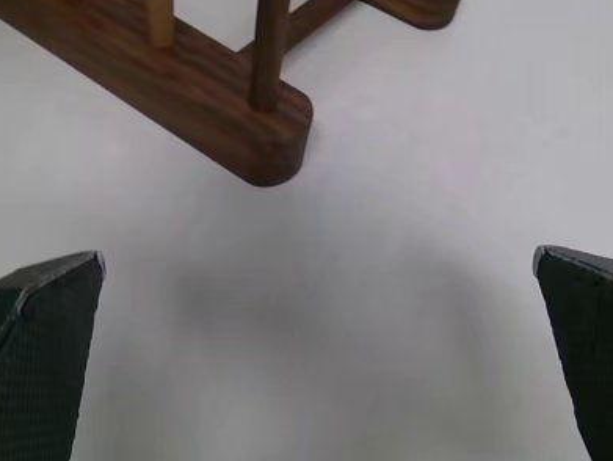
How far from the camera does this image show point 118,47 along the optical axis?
0.18 m

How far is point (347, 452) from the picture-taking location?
135 mm

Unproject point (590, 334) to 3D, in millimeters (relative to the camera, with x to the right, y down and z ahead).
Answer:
(39, 15, 89)

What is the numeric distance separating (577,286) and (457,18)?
0.603 ft

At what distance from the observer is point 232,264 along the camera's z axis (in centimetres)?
16.1

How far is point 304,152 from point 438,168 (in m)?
0.04

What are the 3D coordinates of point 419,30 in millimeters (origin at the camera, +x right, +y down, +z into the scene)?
(43, -76, 240)

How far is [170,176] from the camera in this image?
0.18 metres

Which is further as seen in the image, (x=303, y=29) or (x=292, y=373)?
(x=303, y=29)

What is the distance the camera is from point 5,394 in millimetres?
64

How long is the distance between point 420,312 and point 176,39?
0.11m

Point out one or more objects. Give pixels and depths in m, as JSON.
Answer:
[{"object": "rack", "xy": [157, 66], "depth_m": 0.177}]

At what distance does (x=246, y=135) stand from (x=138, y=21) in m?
0.06

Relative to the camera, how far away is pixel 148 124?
191mm

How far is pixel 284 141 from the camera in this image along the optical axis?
0.545 feet

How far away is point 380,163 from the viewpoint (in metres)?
0.19
